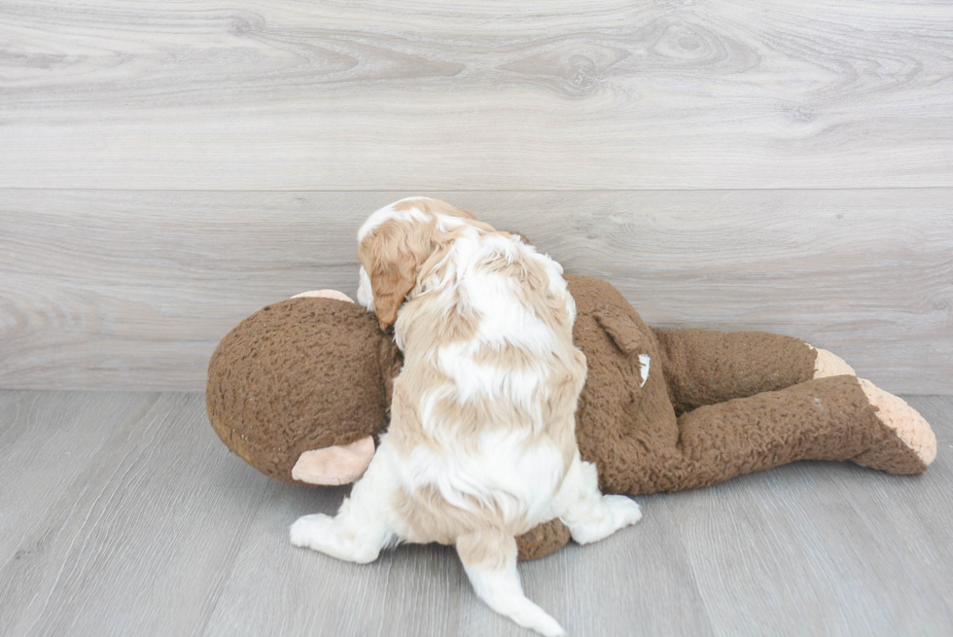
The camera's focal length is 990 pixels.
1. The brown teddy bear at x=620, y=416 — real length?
I'd say 600 millimeters.
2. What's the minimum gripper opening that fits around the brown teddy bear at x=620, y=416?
Just about 229 millimeters.
